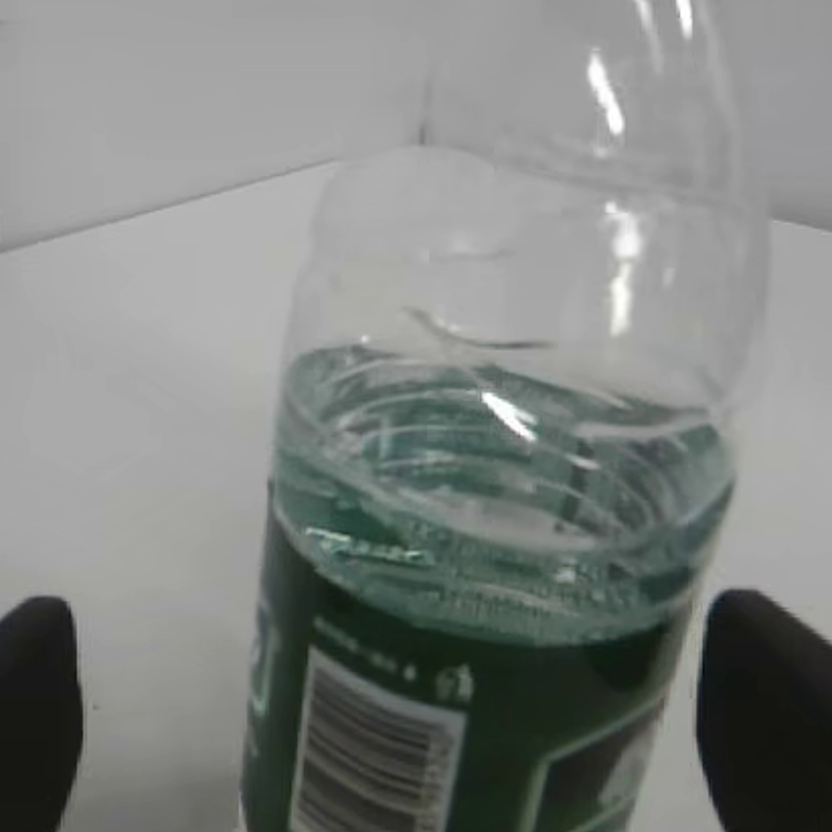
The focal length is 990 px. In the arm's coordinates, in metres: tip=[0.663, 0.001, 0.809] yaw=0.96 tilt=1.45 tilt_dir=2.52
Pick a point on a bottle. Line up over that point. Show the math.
Bottle: at (527, 310)
Spot straight below the gripper: (391, 667)
Gap right in the image ~ 0.075 m
Gap up in the image ~ 0.317 m
Image right, in the arm's axes = (cos(yaw), sin(yaw)) = (cos(0.96), sin(0.96)) = (0.574, 0.819)
Image up, in the arm's axes = (-sin(yaw), cos(yaw)) = (-0.819, 0.574)
Move = gap right * image right + gap up * image up = 0.075 * (0.574, 0.819) + 0.317 * (-0.819, 0.574) = (-0.217, 0.243) m
Goal = tip + move = (0.663, 0.001) + (-0.217, 0.243) = (0.446, 0.244) m
Distance to move = sqrt((-0.217)**2 + 0.243**2) = 0.326 m
Already lined up (within 0.02 m)? 0.326 >= 0.02, so no
